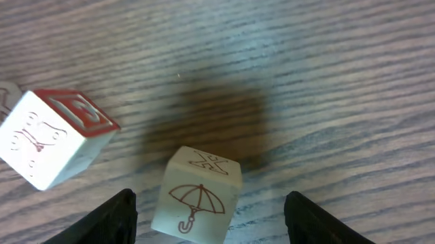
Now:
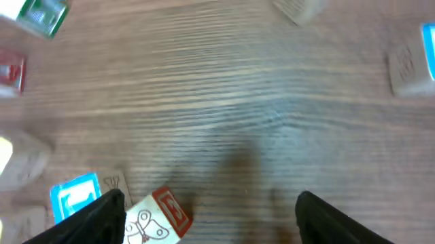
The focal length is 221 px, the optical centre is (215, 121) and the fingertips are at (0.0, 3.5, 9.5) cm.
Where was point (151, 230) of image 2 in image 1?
[45, 135]
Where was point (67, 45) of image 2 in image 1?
out of view
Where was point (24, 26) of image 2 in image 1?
out of view
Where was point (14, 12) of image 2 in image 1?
out of view
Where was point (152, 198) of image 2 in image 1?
[35, 96]
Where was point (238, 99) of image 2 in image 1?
out of view
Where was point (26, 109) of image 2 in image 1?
out of view
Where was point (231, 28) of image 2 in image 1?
out of view
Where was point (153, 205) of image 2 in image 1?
[40, 104]
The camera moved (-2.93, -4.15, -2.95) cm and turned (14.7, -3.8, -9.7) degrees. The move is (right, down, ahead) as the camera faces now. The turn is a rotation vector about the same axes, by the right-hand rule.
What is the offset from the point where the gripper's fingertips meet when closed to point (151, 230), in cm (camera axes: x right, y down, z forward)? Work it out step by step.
Same point in image 1: (45, 135)
Lens distortion: small
Without the rotation = (45, 135) rotated by (-14.7, 3.8, 9.7) degrees = (58, 164)
Shift in x = 58 - 151 = -93 px
Pixels from centre = 58 - 215 = -157 px
Depth = (focal length × move right - pixels from centre × move ahead) / shift = (221 × (-2.93) - (-157) × (-2.95)) / (-93) = (-647.53 - 463.15) / (-93) = -1110.68 / (-93) = 11.9 cm
Right of the camera = (x - centre x) × depth / focal length = (151 - 215) × 11.9 / 221 = -3.4 cm
Down from the camera = (y - centre y) × depth / focal length = (230 - 121) × 11.9 / 221 = 5.9 cm
From the fingertips = (right, down, depth) - fingertips = (-3.4, 5.9, 11.9) - (0.0, 3.5, 9.5) = (-3.4, 2.4, 2.4) cm
Between the fingers? no
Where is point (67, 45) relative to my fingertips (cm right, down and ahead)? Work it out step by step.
Same point in image 1: out of view, so can't triangulate
Estimated depth ≈ 17.8 cm
Right of the camera ≈ -12.1 cm
Down from the camera ≈ -6.2 cm
From the fingertips = (right, down, depth) - fingertips = (-12.1, -6.2, 17.8) - (0.0, 3.5, 9.5) = (-12.1, -9.7, 8.3) cm
Between the fingers? no
